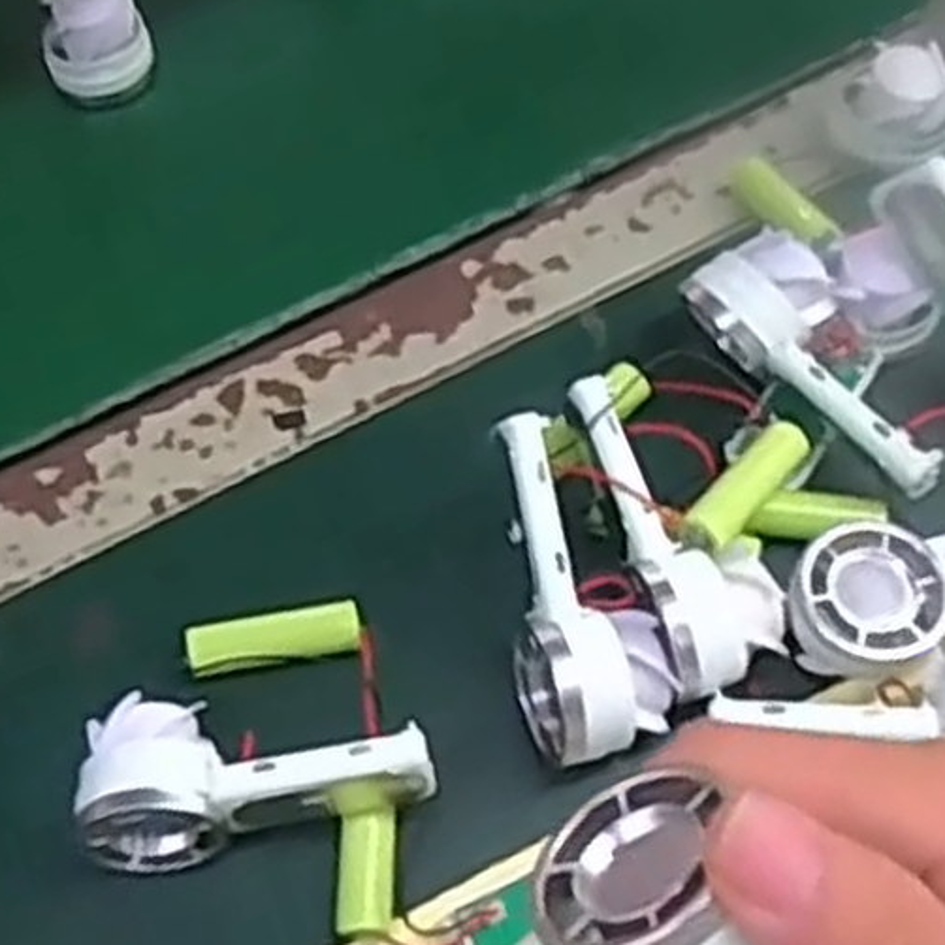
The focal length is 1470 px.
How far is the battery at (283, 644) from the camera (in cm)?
43.3
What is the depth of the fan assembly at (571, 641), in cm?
40.7
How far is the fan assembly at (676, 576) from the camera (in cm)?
42.2
